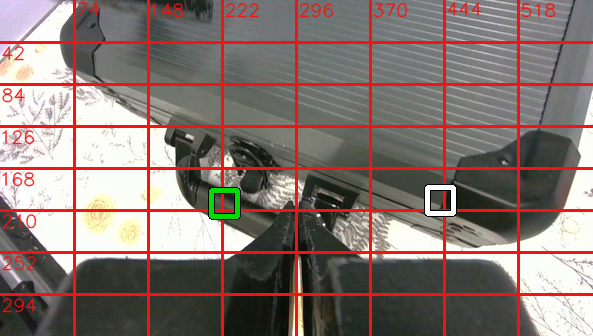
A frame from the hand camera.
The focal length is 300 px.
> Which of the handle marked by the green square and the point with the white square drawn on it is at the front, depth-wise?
point with the white square drawn on it
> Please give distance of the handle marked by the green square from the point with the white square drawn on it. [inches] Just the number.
6.2
